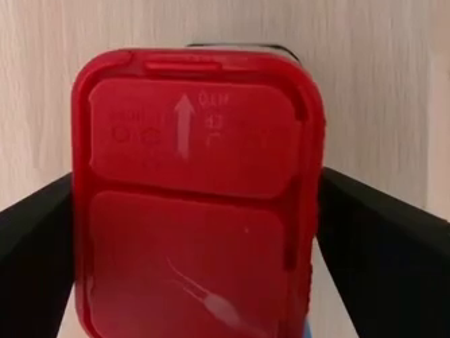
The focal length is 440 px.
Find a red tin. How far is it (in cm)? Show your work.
Pixel: (194, 202)
Endpoints: (74, 199), (317, 199)
Size in the image = 317 - 74 = 243 px
True size ≈ 4.6 cm
Distance = focal length × true size / size in the image = 440 × 4.6 / 243 = 8.3 cm
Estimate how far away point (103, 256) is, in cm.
8.8
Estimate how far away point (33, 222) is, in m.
0.07
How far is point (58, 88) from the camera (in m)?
0.17
